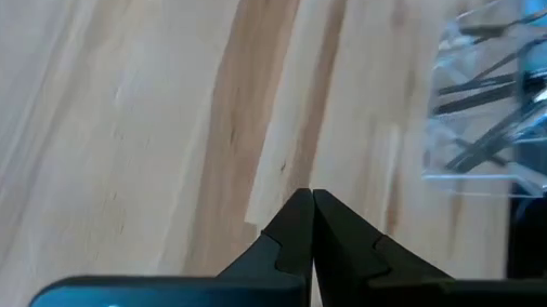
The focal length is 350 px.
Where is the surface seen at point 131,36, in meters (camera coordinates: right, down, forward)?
(-0.076, -0.063, 0.190)

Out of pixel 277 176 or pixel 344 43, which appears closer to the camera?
pixel 277 176

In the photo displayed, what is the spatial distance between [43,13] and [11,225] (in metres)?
0.099

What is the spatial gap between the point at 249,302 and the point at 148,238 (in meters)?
0.168

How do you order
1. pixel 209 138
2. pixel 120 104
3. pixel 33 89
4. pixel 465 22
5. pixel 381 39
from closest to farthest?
pixel 33 89
pixel 120 104
pixel 209 138
pixel 381 39
pixel 465 22

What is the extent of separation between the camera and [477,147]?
1.055 ft

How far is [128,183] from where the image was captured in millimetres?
184

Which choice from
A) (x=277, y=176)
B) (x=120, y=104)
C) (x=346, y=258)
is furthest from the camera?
(x=277, y=176)

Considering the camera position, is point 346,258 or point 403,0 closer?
point 346,258

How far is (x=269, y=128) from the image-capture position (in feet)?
0.769

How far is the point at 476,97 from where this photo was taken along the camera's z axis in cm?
32.8

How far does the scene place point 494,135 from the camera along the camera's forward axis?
11.83 inches

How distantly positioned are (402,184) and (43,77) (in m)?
0.271

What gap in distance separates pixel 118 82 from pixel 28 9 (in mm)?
49

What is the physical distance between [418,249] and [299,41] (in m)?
0.213

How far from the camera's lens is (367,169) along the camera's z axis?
28.5cm

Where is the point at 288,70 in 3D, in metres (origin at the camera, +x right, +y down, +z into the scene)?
(0.011, -0.058, 0.247)

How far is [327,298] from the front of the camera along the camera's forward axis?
0.086 metres

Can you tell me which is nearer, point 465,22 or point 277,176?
point 277,176

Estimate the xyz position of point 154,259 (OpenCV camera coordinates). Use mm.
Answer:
(-63, 56, 188)

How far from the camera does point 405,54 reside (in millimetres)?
325

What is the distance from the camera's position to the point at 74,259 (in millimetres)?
168

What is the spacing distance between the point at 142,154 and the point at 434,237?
278 millimetres
